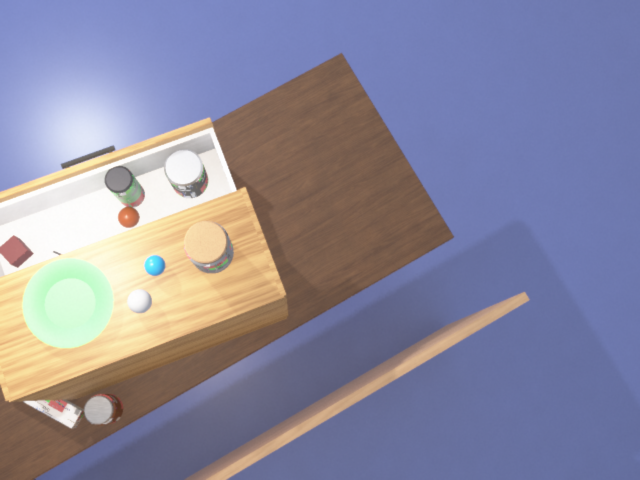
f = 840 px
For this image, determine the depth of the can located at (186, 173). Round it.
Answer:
1.6m
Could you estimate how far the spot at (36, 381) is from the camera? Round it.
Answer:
1.5m
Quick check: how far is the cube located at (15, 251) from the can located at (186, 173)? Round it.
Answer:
0.4m
